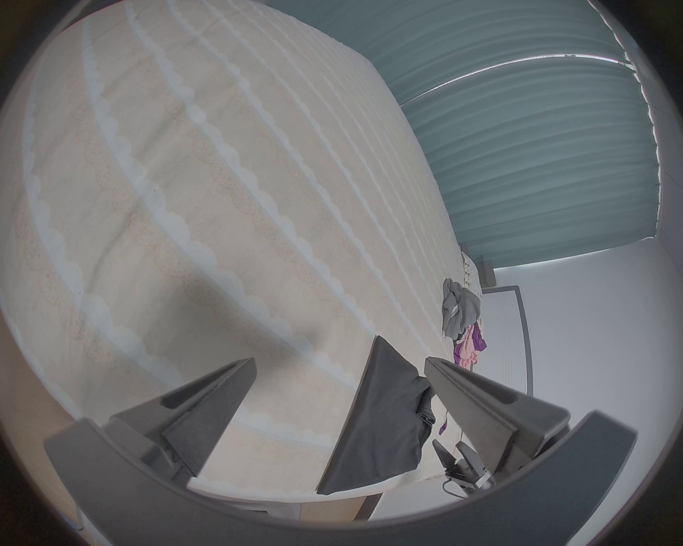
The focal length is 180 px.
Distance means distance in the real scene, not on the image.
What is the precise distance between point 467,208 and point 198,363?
184.1 centimetres

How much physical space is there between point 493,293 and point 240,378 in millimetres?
1881

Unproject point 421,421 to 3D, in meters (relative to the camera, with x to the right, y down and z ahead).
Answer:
(0.175, 0.322, 0.314)

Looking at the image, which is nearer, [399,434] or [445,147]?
[399,434]

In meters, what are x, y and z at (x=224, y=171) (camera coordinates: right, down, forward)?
(-0.098, -0.086, 0.129)

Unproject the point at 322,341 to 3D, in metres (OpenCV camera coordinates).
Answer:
(-0.019, 0.070, 0.185)

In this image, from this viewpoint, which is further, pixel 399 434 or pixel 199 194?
pixel 399 434

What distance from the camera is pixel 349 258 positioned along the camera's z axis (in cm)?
23.6

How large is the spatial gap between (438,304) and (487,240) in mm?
1478

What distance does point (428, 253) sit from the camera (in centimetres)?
52.1

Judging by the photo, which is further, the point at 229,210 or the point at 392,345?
the point at 392,345

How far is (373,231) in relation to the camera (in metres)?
0.29

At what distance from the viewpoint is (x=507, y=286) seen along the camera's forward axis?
131.1 centimetres

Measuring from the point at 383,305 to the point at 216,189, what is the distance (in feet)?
0.85

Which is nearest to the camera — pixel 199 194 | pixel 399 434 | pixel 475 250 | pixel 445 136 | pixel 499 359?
pixel 199 194

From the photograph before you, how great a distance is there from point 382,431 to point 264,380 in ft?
0.67

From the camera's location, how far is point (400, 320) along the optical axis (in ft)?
1.05

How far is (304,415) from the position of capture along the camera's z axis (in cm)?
15.2

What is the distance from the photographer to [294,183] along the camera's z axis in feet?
0.61

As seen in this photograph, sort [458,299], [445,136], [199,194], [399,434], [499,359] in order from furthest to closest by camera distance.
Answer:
[445,136] > [499,359] > [458,299] > [399,434] > [199,194]

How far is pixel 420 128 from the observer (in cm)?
111.0

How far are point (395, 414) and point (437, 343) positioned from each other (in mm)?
320

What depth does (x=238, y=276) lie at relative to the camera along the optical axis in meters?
0.13
